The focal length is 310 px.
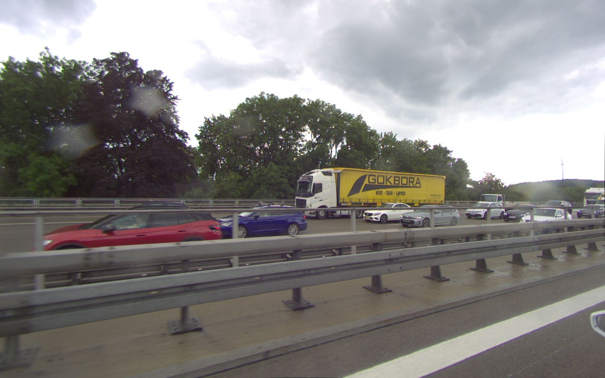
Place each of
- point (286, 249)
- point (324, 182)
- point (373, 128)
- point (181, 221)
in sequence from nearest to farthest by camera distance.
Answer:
point (286, 249), point (181, 221), point (324, 182), point (373, 128)

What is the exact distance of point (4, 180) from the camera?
3247cm

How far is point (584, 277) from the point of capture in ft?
17.8

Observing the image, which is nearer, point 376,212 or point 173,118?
point 376,212

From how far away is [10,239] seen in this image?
11809 millimetres

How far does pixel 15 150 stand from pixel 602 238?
4003cm

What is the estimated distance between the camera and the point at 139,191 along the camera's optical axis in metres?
30.4

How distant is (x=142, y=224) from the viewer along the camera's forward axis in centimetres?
808

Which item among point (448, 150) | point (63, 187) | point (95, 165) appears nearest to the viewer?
point (63, 187)

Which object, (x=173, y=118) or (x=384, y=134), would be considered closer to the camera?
(x=173, y=118)

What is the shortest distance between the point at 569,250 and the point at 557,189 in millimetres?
73288

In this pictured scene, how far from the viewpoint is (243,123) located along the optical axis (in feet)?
140

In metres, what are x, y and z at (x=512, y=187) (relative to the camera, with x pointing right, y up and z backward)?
(48.30, 0.92, -72.21)

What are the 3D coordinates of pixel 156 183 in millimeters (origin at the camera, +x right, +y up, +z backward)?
(-16416, 880, -34348)

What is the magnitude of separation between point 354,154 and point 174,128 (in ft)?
79.4

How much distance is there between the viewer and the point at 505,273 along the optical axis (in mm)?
5387

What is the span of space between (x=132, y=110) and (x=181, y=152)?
7.13 metres

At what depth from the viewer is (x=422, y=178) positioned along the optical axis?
30809 mm

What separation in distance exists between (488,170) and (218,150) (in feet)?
217

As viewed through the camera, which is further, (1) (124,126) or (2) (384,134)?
(2) (384,134)

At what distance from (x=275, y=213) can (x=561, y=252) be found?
33.7ft

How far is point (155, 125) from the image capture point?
3451 cm

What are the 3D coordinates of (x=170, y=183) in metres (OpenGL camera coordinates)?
(-15.15, 0.84, -35.06)
